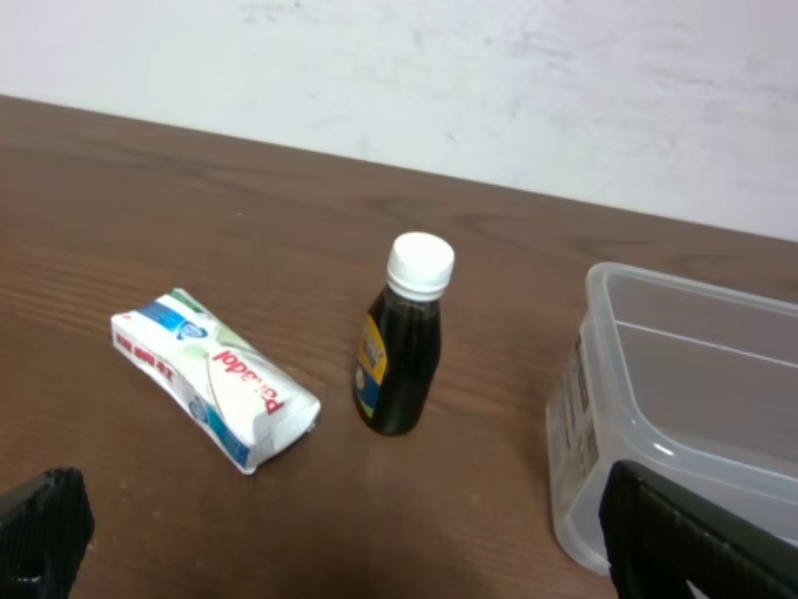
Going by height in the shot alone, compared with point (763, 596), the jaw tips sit higher.
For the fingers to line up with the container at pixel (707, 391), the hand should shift 8 inches to the right.
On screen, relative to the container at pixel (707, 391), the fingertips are lower.
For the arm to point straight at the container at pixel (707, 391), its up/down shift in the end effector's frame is 4 inches down.
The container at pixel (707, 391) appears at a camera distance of 12 inches.
